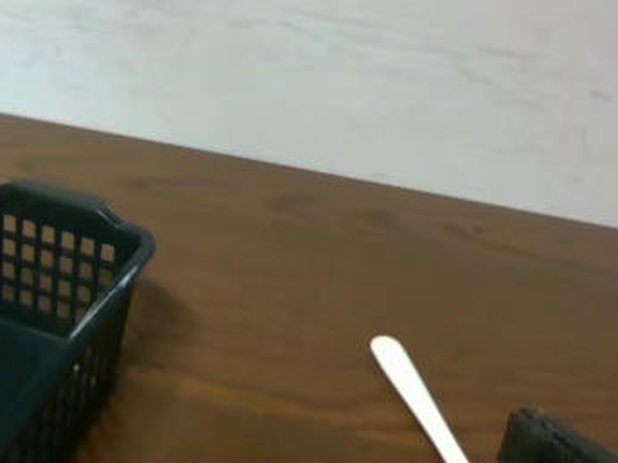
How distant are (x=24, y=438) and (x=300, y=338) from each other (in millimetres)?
208

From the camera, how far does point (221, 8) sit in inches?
20.73

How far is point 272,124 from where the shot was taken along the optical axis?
581 millimetres

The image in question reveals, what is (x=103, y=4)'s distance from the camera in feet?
1.720

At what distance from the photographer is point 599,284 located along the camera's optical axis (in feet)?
1.735

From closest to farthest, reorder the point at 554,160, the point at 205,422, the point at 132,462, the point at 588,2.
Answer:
the point at 132,462 < the point at 205,422 < the point at 588,2 < the point at 554,160

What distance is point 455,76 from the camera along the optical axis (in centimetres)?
55.9

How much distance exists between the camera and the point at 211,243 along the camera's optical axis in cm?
45.1

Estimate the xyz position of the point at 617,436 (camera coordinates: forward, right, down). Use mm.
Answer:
(369, 178, 121)

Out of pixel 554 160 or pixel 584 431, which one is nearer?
pixel 584 431

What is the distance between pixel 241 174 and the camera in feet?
1.862

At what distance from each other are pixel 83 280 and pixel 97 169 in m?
0.240

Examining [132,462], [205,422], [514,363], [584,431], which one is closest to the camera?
[132,462]

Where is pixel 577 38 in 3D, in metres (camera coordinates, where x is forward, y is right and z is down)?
(0.544, 0.230, -0.168)

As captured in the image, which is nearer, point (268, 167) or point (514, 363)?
point (514, 363)

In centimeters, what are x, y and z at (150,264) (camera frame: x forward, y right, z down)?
(40.9, -11.5, 2.4)

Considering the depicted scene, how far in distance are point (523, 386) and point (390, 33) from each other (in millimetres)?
320

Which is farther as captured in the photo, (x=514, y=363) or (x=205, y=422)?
(x=514, y=363)

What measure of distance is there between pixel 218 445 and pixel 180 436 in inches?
0.78

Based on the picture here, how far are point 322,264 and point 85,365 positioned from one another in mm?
243

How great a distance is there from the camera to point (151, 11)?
1.730 ft

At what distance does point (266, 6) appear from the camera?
1.725 ft

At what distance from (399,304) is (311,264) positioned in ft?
0.235
